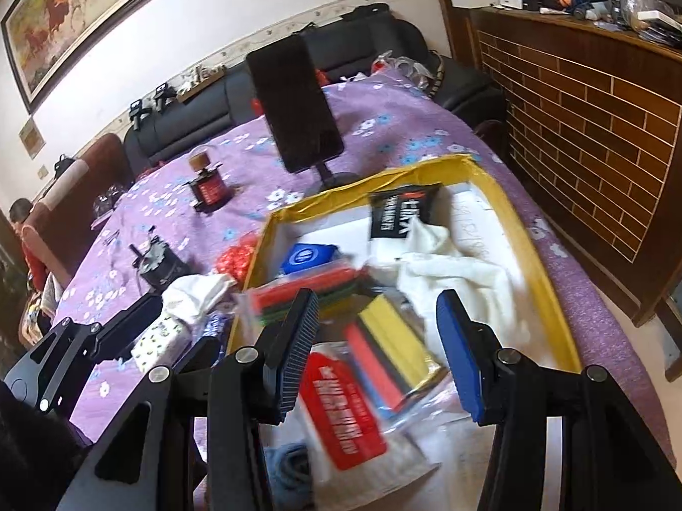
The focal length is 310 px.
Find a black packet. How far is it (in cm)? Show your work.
Location: (403, 213)
Edge pixels: (370, 214), (430, 210)
Size in pixels = sqrt((430 - 370)**2 + (214 - 210)**2) = 60 px
Physical size ~ 5.2 cm
Distance = focal length * physical size / size in pixels = 310 * 5.2 / 60 = 26.9 cm
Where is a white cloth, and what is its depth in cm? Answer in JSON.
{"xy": [197, 293], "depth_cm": 29.0}
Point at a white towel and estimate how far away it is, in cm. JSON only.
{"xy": [460, 275], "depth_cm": 18.6}
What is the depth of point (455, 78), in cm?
118.4
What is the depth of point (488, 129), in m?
1.172
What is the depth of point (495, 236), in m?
0.255
